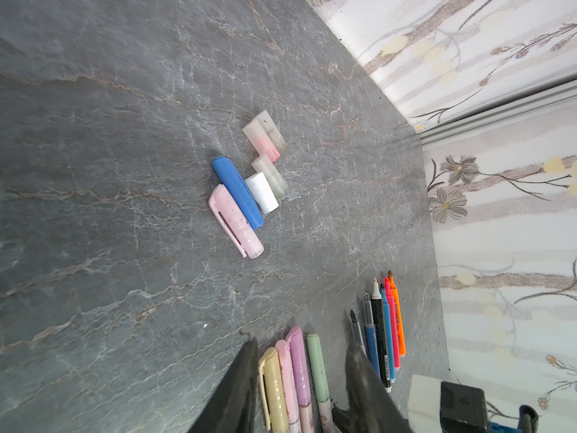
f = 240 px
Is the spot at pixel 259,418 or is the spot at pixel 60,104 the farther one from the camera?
spot at pixel 259,418
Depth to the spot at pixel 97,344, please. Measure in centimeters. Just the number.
12.2
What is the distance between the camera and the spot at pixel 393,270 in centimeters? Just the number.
40.6
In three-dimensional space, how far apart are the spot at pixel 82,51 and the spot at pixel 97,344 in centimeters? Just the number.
14.2
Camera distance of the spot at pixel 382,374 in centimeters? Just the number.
30.8
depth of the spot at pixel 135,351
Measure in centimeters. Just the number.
13.3
